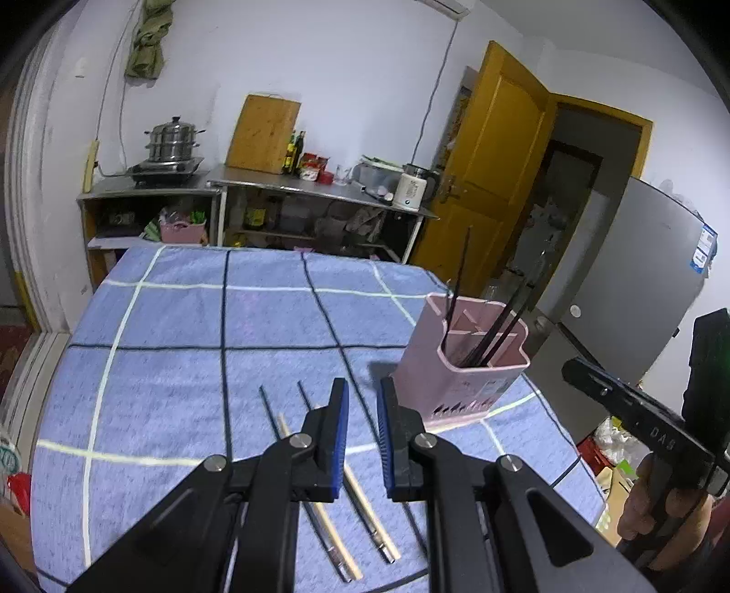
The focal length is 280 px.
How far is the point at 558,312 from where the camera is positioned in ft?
8.192

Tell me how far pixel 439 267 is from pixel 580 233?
1.857m

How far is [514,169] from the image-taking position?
1.510 metres

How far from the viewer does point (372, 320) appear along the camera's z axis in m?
0.487

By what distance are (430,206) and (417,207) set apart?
18.4 centimetres

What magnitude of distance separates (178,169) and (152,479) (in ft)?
3.912

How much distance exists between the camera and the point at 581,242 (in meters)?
2.164

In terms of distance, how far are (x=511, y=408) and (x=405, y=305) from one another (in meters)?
0.289

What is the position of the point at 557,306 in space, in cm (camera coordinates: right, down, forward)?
(212.6, -7.8, 250.5)

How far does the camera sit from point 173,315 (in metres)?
0.347

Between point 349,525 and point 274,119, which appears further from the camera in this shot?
point 274,119

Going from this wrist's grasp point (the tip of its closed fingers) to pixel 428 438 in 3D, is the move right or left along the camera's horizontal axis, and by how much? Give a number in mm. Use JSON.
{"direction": "right", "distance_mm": 21}

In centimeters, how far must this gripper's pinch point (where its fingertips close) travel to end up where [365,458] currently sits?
18.7

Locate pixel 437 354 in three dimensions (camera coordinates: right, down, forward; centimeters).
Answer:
(8.0, 4.3, 28.3)

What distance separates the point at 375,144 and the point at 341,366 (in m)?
1.586

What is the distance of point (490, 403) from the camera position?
34.9 centimetres

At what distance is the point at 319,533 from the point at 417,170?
1449mm

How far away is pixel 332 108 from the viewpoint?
1.289 m

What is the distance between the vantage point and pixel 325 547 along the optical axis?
0.183 metres

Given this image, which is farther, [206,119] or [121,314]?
[206,119]

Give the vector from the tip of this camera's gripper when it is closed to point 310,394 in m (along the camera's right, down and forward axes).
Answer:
(-0.061, 0.062, 0.193)

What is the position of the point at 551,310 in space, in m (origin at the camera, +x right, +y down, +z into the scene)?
(2.096, -0.035, 2.581)

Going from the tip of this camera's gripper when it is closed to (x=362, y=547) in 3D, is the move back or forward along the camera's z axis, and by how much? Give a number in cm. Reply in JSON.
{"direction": "forward", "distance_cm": 5.9}

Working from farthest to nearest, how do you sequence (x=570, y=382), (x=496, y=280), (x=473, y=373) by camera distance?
1. (x=496, y=280)
2. (x=473, y=373)
3. (x=570, y=382)

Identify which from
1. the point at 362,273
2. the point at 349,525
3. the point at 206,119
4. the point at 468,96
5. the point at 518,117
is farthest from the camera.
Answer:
the point at 468,96

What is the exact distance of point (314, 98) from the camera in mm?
1219

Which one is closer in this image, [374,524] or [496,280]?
[374,524]
